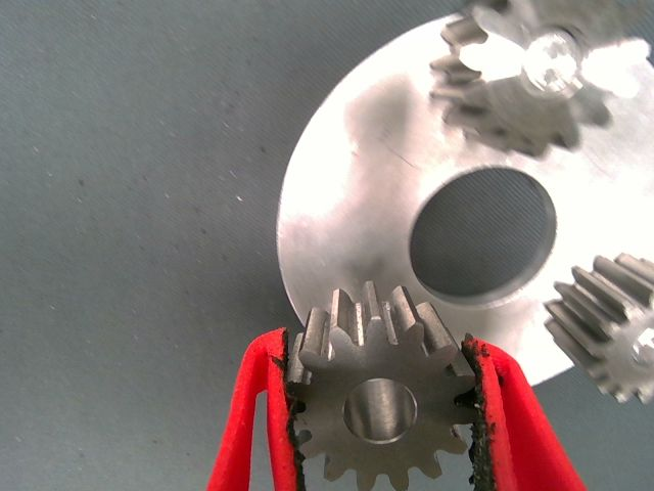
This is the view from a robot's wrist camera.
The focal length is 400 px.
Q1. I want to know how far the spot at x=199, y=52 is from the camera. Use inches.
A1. 4.6 inches, roughly.

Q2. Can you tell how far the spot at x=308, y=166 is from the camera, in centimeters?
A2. 12.6 centimeters from the camera.

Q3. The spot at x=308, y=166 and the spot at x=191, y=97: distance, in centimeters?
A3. roughly 4.1 centimeters

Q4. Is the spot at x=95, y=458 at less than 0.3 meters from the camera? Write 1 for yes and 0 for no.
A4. 1

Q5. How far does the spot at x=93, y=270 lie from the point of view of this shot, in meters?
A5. Around 0.140 meters.

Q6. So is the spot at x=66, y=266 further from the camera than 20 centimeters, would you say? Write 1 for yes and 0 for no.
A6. 0

